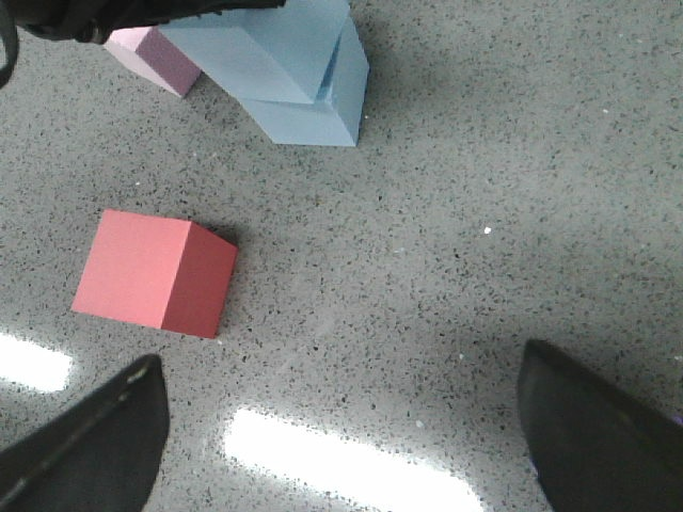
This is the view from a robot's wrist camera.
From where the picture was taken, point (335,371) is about 31 centimeters away.
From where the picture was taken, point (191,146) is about 38 centimeters away.
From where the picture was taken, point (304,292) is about 33 centimeters away.
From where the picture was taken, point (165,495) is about 32 centimeters away.
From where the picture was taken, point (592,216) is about 30 centimeters away.
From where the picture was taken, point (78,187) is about 40 centimeters away.
